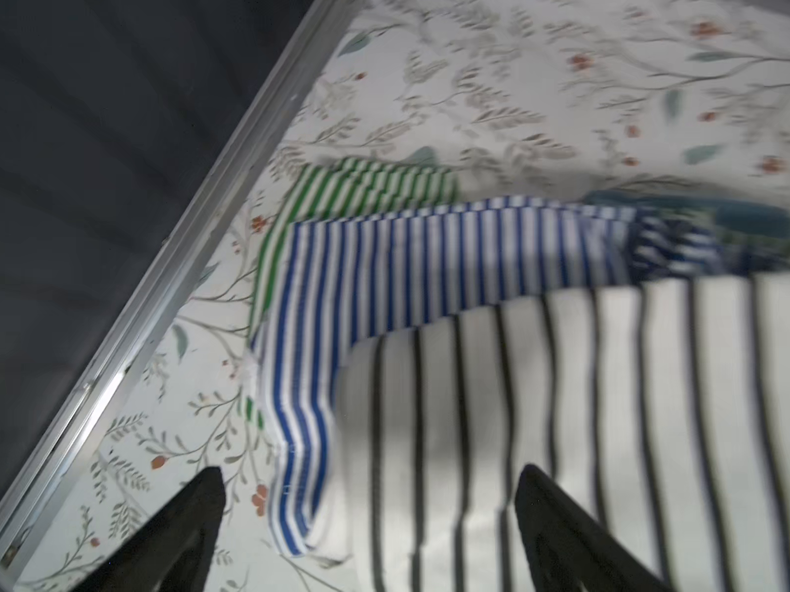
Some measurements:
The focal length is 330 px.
Are the jaws nearer the blue-and-white striped garment near (407, 267) or the green-and-white striped garment near (356, 189)? Answer: the blue-and-white striped garment
